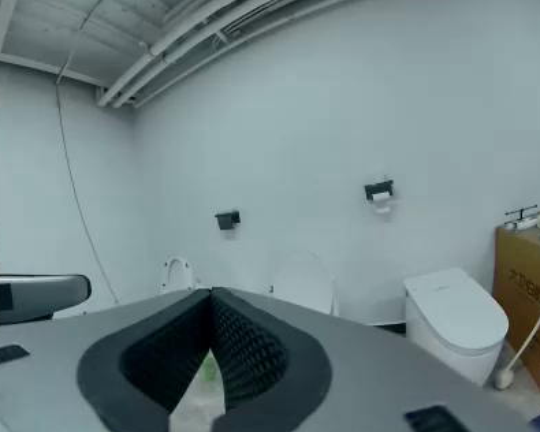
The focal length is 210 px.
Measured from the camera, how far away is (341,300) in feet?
4.990

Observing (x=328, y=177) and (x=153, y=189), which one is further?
(x=153, y=189)

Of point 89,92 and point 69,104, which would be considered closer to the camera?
point 69,104

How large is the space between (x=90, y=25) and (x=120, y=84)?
2.032ft

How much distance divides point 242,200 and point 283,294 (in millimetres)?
775

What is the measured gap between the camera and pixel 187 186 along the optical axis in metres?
1.813

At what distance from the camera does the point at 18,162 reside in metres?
0.819

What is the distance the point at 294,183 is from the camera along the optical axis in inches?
59.21

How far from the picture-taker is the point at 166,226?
198.1 centimetres

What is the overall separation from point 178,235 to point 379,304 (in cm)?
181.0

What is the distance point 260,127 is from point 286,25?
891mm

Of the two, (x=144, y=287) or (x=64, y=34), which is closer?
(x=64, y=34)

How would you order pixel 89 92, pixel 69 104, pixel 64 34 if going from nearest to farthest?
pixel 64 34
pixel 69 104
pixel 89 92

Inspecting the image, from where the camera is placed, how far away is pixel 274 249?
1632 millimetres

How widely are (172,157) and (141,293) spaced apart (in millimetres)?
1494

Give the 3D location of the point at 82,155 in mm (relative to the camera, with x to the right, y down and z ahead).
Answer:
(-1746, -552, 1374)

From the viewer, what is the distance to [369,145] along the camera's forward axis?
130.6cm

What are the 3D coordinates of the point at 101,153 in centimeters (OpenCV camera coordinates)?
(-167.6, -61.2, 156.9)

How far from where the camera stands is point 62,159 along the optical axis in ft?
3.883

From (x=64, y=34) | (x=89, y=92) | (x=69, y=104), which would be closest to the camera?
(x=64, y=34)

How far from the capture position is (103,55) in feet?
3.999

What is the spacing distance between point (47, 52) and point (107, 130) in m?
1.027

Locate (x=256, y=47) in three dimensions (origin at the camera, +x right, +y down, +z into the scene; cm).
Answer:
(-3.4, -137.5, 139.2)
